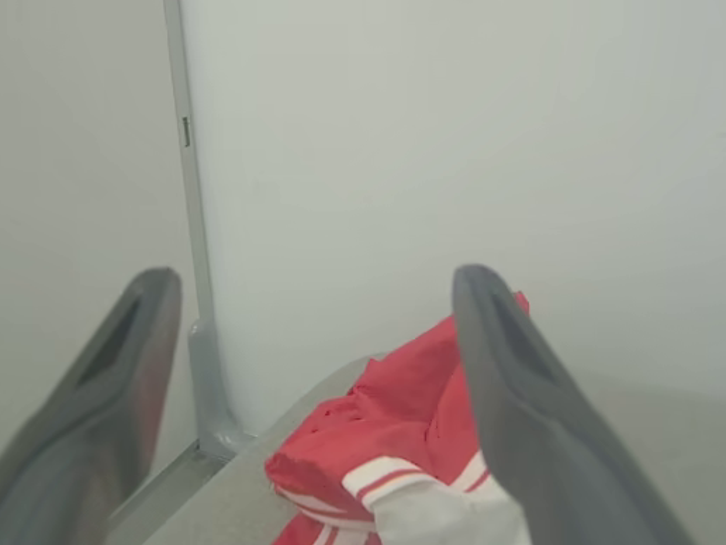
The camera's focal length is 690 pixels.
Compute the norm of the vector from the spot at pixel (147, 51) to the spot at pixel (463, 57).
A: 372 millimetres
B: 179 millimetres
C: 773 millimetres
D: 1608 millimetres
A
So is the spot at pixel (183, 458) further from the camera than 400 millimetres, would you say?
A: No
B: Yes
B
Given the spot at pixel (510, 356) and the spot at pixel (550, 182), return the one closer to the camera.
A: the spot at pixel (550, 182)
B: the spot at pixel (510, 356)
B
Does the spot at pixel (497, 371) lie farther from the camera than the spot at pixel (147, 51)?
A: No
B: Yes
A
